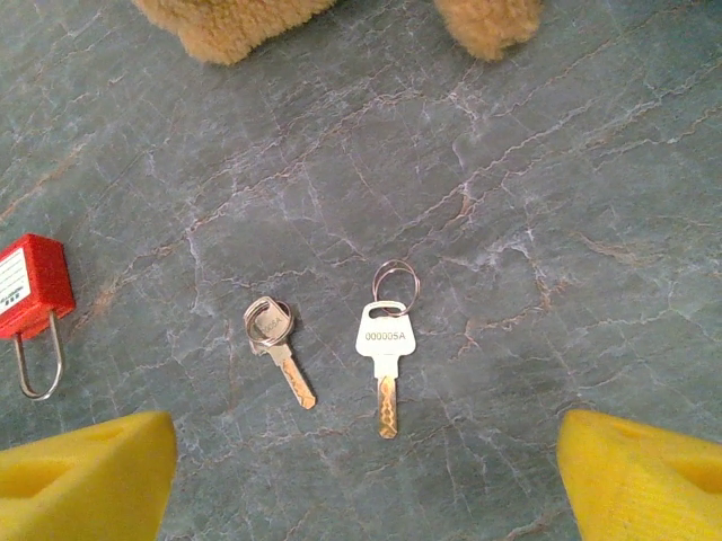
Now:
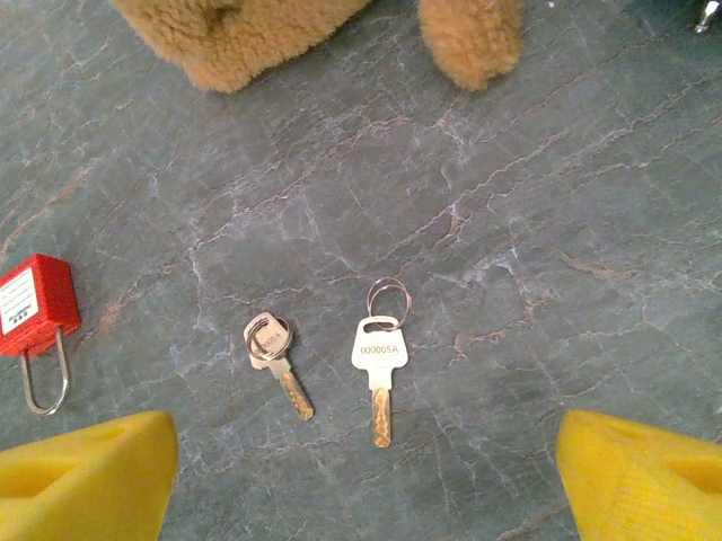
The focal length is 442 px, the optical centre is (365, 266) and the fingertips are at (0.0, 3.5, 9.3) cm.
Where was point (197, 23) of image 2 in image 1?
out of view
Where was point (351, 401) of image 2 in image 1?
[355, 390]
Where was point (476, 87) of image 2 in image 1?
[491, 57]
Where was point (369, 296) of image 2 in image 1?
[375, 280]
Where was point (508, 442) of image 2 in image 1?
[521, 434]
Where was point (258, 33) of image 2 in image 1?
out of view
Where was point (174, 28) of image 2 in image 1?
out of view
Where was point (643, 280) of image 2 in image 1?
[669, 264]
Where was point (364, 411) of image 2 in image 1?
[369, 400]
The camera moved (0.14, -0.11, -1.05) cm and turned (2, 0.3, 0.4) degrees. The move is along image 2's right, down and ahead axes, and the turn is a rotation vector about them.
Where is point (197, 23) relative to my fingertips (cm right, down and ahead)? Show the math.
Same point in image 1: out of view, so can't triangulate
Depth: about 19.7 cm
Right of the camera: about -7.6 cm
Down from the camera: about -11.0 cm
Offset = (right, down, depth) - fingertips = (-7.6, -11.0, 19.7) - (0.0, 3.5, 9.3) = (-7.6, -14.5, 10.4) cm
Between the fingers? no
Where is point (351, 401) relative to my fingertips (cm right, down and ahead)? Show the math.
Same point in image 1: (355, 390)
Lens distortion: small
Without the rotation = (355, 390) rotated by (-2, -0.3, -0.4) degrees = (353, 407)
Shift in y = 407 - 401 = 6 px, too small to triangulate
Depth: about 18.7 cm
Right of the camera = (x - centre x) * depth / focal length = (351 - 365) * 18.7 / 442 = -0.6 cm
Down from the camera = (y - centre y) * depth / focal length = (401 - 266) * 18.7 / 442 = 5.7 cm
Offset = (right, down, depth) - fingertips = (-0.6, 5.7, 18.7) - (0.0, 3.5, 9.3) = (-0.6, 2.2, 9.4) cm
Between the fingers? no
